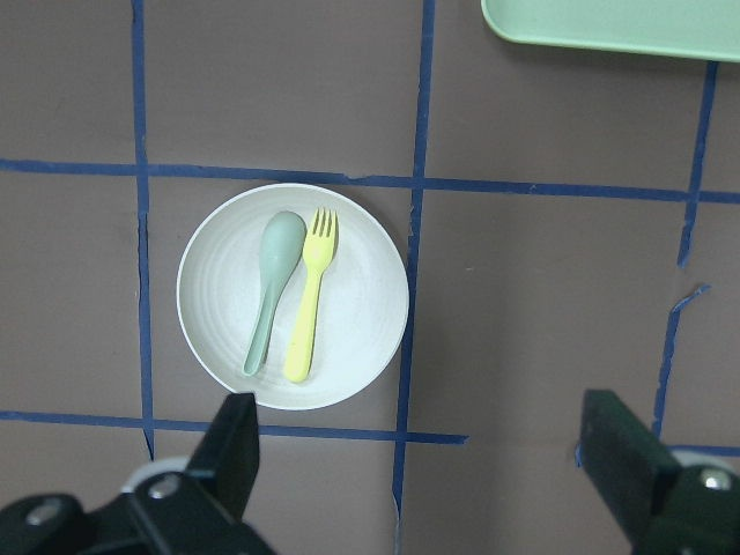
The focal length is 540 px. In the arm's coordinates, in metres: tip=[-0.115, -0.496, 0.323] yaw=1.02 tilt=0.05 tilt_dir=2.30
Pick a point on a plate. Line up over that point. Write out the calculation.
Plate: at (363, 301)
Going straight down, the gripper lands at: (395, 264)
Gap right in the picture ≈ -0.028 m
Gap up in the picture ≈ -0.035 m
Picture right, in the arm's axes = (cos(yaw), sin(yaw)) = (cos(1.02), sin(1.02)) = (0.523, 0.852)
Picture up, in the arm's axes = (-sin(yaw), cos(yaw)) = (-0.852, 0.523)
Move = gap right × picture right + gap up × picture up = -0.028 × (0.523, 0.852) + (-0.035) × (-0.852, 0.523) = (0.015, -0.042) m
New position = tip + move = (-0.115, -0.496) + (0.015, -0.042) = (-0.100, -0.538) m
Distance to move = √(0.015² + (-0.042)²) = 0.045 m
Lined up before the move (within 0.02 m)? 0.045 ≥ 0.02, so no
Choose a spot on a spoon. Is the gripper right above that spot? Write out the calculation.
Spoon: at (281, 248)
Going straight down, the gripper lands at: (395, 264)
Gap right in the picture ≈ -0.097 m
Gap up in the picture ≈ 0.016 m
Picture right, in the arm's axes = (cos(yaw), sin(yaw)) = (cos(1.02), sin(1.02)) = (0.523, 0.852)
Picture up, in the arm's axes = (-sin(yaw), cos(yaw)) = (-0.852, 0.523)
Move = gap right × picture right + gap up × picture up = -0.097 × (0.523, 0.852) + 0.016 × (-0.852, 0.523) = (-0.064, -0.074) m
New position = tip + move = (-0.115, -0.496) + (-0.064, -0.074) = (-0.179, -0.570) m
Distance to move = √((-0.064)² + (-0.074)²) = 0.098 m
Lined up (within 0.02 m)? 0.098 ≥ 0.02, so no
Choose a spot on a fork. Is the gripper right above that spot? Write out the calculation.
Fork: at (319, 243)
Going straight down, the gripper lands at: (395, 264)
Gap right in the picture ≈ -0.065 m
Gap up in the picture ≈ 0.019 m
Picture right, in the arm's axes = (cos(yaw), sin(yaw)) = (cos(1.02), sin(1.02)) = (0.523, 0.852)
Picture up, in the arm's axes = (-sin(yaw), cos(yaw)) = (-0.852, 0.523)
Move = gap right × picture right + gap up × picture up = -0.065 × (0.523, 0.852) + 0.019 × (-0.852, 0.523) = (-0.050, -0.045) m
New position = tip + move = (-0.115, -0.496) + (-0.050, -0.045) = (-0.165, -0.541) m
Distance to move = √((-0.050)² + (-0.045)²) = 0.067 m
Lined up (within 0.02 m)? 0.067 ≥ 0.02, so no
